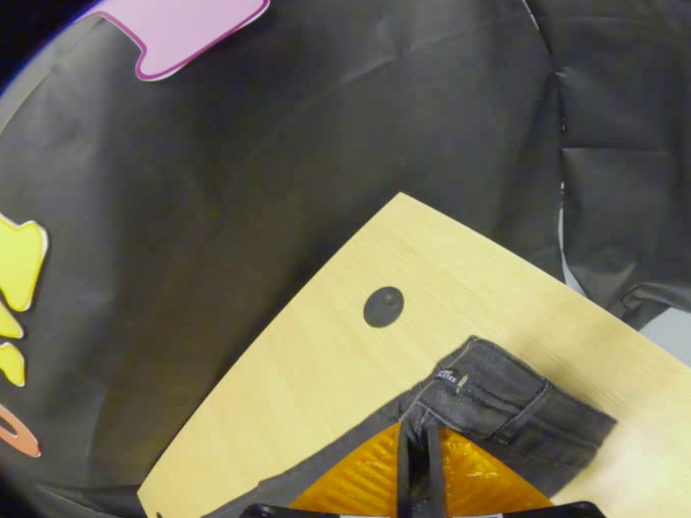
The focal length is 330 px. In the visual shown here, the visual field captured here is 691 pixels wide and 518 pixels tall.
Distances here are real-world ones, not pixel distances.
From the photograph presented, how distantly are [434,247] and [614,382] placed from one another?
0.874ft

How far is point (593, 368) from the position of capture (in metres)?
0.190

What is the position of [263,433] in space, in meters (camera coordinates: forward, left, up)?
(0.380, 0.129, -0.265)

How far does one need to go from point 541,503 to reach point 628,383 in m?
0.201

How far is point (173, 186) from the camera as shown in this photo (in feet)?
1.098

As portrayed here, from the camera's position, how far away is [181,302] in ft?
1.346

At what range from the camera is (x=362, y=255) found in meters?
0.460

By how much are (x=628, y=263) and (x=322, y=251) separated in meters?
0.847

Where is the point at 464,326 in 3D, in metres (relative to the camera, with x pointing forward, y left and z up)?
(0.295, -0.116, -0.075)

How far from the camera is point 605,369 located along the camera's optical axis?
0.597 feet

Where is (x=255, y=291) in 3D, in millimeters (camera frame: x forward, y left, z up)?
(474, 138, -52)

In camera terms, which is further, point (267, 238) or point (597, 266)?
point (597, 266)

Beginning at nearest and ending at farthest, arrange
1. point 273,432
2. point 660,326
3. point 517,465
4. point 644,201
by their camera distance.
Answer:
point 517,465 → point 273,432 → point 644,201 → point 660,326

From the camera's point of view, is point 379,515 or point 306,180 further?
point 306,180

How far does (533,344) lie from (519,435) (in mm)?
147

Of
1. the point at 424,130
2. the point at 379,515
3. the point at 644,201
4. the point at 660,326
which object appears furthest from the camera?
the point at 660,326

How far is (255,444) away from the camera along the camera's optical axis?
37.9cm

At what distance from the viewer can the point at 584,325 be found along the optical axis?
216 mm

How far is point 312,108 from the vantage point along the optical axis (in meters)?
0.374

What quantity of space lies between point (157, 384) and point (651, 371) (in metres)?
0.659

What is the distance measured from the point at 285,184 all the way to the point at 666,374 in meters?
0.475

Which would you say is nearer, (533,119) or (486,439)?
(486,439)

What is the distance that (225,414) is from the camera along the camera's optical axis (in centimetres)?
45.7
